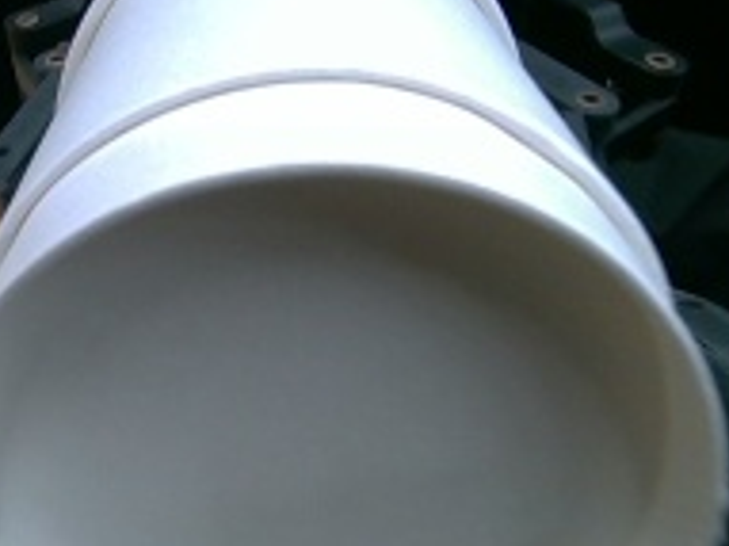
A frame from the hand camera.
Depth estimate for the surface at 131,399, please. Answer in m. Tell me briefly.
The surface at 131,399 is at a depth of 0.062 m.
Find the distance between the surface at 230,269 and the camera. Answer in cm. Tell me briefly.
The camera sees the surface at 230,269 at a depth of 6.0 cm.
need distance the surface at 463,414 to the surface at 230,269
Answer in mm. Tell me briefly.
Straight-line distance, the surface at 463,414 to the surface at 230,269: 22 mm.
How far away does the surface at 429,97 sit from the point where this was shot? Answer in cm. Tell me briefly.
The estimated depth of the surface at 429,97 from the camera is 6.7 cm.
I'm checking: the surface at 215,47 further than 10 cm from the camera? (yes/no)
No.
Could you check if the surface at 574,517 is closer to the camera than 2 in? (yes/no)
No.
